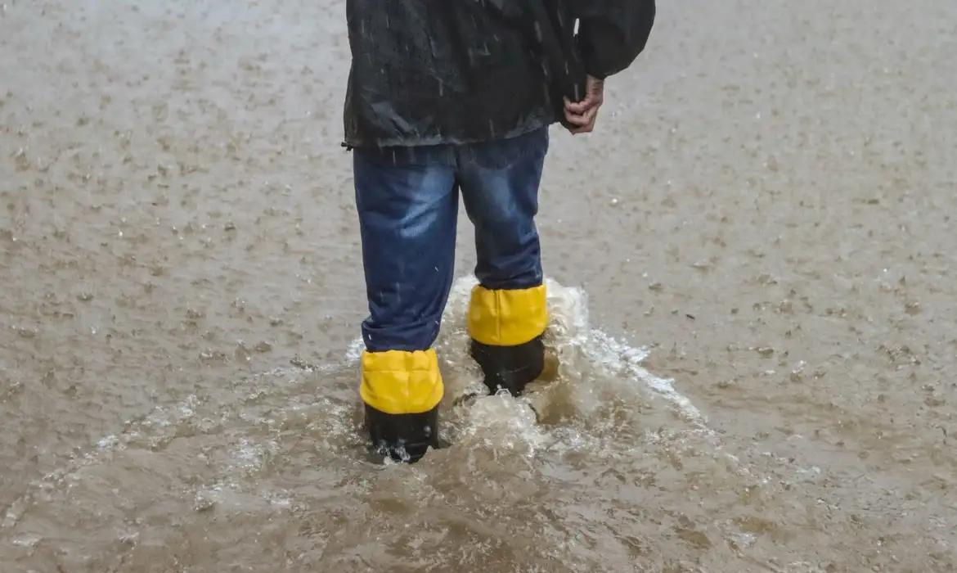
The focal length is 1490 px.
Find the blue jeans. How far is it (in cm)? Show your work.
Position in the image: (429, 229)
Opposite edges: (363, 338), (542, 128)
Size in pixels = sqrt((542 - 363)^2 + (338 - 128)^2) = 276 px
Real size: about 51.9 cm
Depth = focal length * real size / size in pixels = 1490 * 51.9 / 276 = 280.2 cm
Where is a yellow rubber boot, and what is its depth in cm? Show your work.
Position in the image: (402, 402)
Opposite edges: (397, 351), (406, 461)
Size in pixels = sqrt((406 - 397)^2 + (461 - 351)^2) = 110 px
Real size: about 21.1 cm
Depth = focal length * real size / size in pixels = 1490 * 21.1 / 110 = 285.8 cm
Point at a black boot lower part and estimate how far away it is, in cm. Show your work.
Position in the image: (510, 364)
Opposite edges: (478, 365), (544, 363)
Size in pixels = sqrt((544 - 478)^2 + (365 - 363)^2) = 66 px
Real size: about 13.6 cm
Depth = focal length * real size / size in pixels = 1490 * 13.6 / 66 = 307.0 cm
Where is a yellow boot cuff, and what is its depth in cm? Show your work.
Position in the image: (401, 381)
Opposite edges: (361, 378), (441, 384)
Size in pixels = sqrt((441 - 361)^2 + (384 - 378)^2) = 80 px
Real size: about 15.1 cm
Depth = focal length * real size / size in pixels = 1490 * 15.1 / 80 = 281.2 cm
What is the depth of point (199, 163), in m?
4.160
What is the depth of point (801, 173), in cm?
414.2
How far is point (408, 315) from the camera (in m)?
2.793
